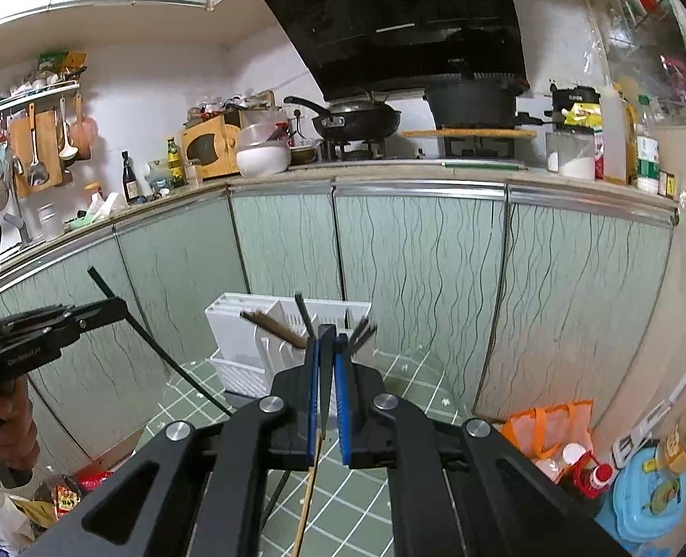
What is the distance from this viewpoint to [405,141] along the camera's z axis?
1.155 metres

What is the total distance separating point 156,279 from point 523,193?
1027 mm

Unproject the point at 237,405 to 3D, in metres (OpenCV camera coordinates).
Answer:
(-0.175, 0.217, 0.450)

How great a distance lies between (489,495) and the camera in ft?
0.141

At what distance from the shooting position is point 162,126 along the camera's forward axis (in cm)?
117.7

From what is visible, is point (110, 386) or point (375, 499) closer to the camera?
point (375, 499)

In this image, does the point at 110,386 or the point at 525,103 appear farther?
the point at 525,103

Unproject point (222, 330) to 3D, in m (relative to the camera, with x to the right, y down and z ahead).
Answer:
(-0.181, 0.079, 0.421)

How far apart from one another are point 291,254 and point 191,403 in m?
0.592

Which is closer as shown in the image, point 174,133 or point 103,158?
point 103,158

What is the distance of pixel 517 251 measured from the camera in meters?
0.573

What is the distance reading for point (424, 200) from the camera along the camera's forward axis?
26.02 inches

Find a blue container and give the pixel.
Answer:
(647, 499)

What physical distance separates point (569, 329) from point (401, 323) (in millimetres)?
470

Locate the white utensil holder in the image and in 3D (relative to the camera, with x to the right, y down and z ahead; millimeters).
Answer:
[248, 348], at (-135, 102, 409)

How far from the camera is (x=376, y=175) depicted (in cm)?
70.3

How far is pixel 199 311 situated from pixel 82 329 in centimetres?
90.5

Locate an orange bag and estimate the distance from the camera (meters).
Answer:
(550, 426), 0.520 meters

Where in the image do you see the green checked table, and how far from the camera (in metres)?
(376, 476), 0.337 metres

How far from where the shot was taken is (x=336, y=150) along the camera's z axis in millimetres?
1094

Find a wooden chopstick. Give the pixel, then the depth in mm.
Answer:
[304,513], 285 mm

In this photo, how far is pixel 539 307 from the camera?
583 mm
